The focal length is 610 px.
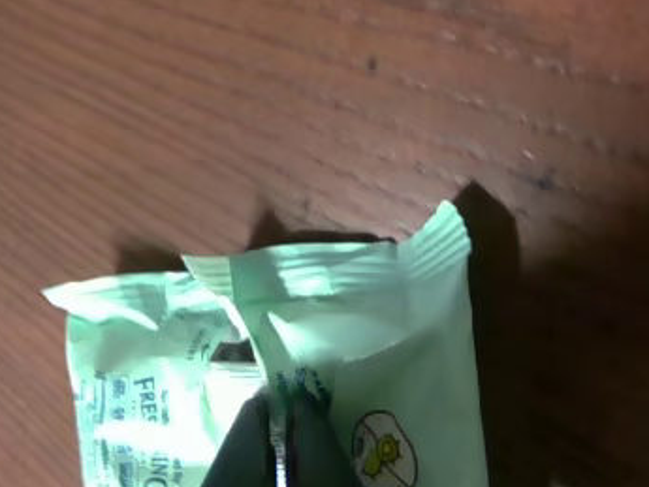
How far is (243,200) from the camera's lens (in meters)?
0.110

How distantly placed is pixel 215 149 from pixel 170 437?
0.052 m

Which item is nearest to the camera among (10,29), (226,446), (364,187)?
(226,446)

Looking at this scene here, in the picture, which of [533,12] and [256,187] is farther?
[256,187]

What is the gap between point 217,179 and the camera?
0.112 metres

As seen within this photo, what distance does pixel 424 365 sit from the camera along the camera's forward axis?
0.085m

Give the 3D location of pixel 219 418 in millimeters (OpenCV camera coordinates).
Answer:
(-17, 29, 100)

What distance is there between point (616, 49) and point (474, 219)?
2.8 centimetres

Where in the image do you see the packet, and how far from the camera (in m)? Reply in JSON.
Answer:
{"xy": [405, 341], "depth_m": 0.086}

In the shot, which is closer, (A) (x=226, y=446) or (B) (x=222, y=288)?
(A) (x=226, y=446)

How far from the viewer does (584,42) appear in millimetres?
81

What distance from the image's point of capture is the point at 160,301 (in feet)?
0.370

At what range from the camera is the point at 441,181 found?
0.305ft

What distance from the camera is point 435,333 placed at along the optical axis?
86mm

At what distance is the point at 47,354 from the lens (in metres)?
0.145

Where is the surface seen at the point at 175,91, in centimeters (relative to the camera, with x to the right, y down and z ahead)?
(-2.8, -2.9, 11.3)

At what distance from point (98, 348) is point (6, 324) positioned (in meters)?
0.055
